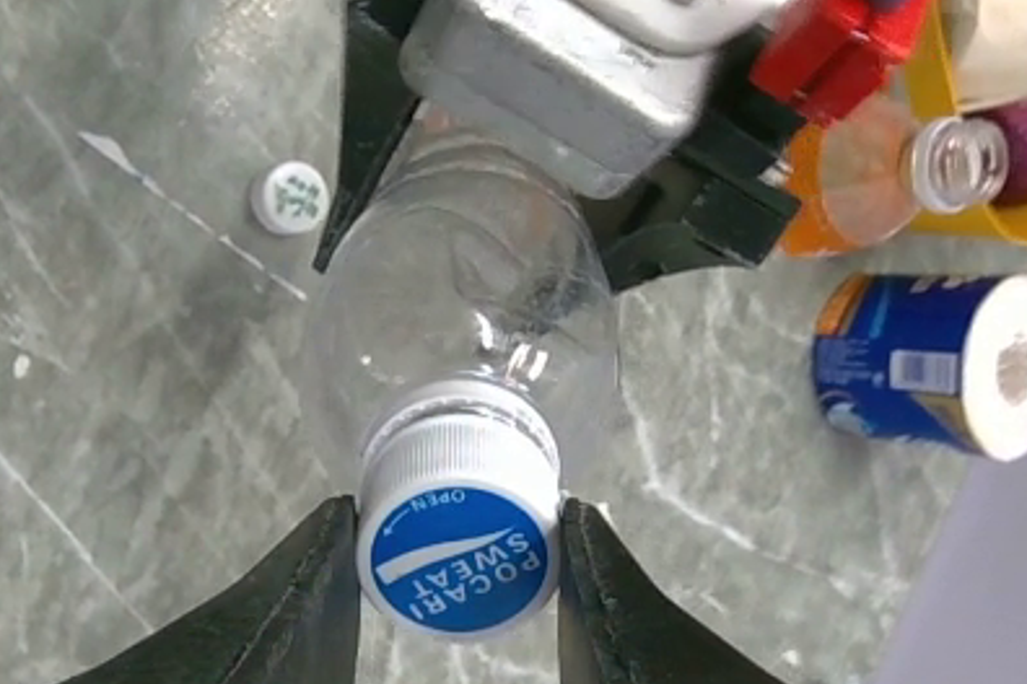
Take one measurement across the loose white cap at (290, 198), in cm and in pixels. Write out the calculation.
Real span ≈ 3.0 cm
Endpoints: (290, 161), (290, 237)
Span in the image = 237 − 161 = 76 px
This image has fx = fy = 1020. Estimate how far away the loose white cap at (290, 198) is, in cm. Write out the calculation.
Distance = focal length × real span ÷ span in the image = 1020 × 3.0 ÷ 76 = 40.3 cm
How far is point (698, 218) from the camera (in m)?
0.214
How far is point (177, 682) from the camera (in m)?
0.082
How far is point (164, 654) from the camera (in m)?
0.090
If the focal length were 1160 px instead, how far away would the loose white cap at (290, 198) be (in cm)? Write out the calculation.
Distance = focal length × real span ÷ span in the image = 1160 × 3.0 ÷ 76 = 45.8 cm
